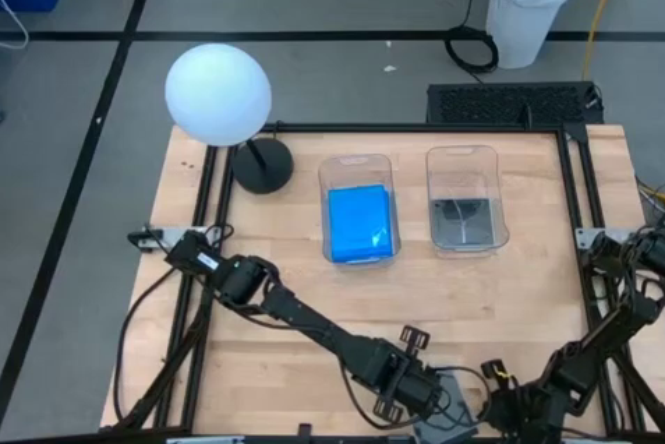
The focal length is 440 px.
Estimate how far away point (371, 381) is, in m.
0.70
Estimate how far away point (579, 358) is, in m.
0.72
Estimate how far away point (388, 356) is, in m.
0.72
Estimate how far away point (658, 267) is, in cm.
65.1
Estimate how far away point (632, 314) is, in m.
0.65
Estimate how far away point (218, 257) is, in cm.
80.4
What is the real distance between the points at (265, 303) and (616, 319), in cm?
53.1
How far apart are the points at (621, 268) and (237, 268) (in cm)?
72.4
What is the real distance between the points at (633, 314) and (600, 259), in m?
0.26
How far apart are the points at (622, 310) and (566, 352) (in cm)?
14.8
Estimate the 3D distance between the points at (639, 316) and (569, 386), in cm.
18.8
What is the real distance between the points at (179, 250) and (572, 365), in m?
0.77
